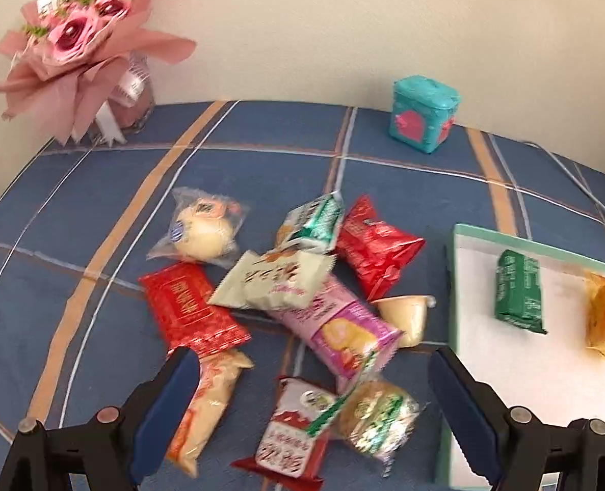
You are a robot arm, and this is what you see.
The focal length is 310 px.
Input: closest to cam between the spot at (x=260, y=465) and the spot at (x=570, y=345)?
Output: the spot at (x=260, y=465)
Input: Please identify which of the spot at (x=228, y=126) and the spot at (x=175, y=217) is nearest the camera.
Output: the spot at (x=175, y=217)
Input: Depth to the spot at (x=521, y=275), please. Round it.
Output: 23 cm
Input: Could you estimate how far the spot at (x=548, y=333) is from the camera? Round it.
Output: 22 cm
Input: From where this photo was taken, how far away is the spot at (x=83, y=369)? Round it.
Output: 21 cm
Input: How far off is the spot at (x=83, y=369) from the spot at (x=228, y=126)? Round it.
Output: 37 cm
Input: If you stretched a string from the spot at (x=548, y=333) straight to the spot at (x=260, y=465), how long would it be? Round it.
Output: 27 cm
